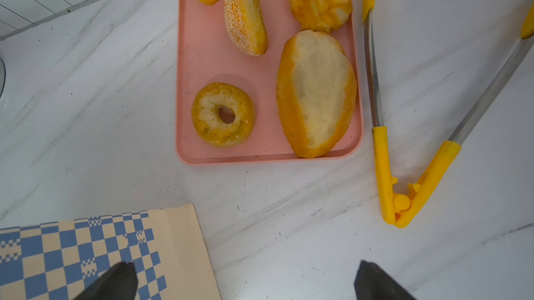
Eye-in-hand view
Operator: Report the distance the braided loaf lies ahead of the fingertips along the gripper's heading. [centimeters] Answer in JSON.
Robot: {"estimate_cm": 29.2}
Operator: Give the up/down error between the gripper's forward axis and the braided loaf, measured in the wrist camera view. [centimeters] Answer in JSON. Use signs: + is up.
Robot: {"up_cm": 10.8}
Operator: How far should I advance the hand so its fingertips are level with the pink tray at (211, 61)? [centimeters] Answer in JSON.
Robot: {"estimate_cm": 32.9}
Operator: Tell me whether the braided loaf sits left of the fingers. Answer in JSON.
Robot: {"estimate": false}
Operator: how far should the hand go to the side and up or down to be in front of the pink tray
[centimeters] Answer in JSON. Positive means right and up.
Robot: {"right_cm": -5.8, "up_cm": 3.0}
